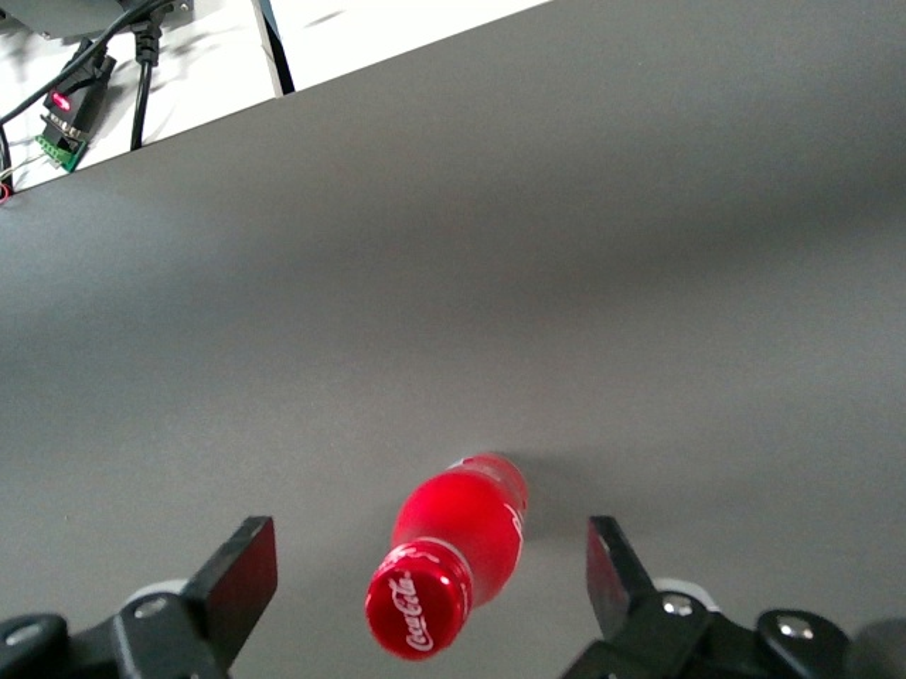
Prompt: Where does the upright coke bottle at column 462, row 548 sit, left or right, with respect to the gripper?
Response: Right

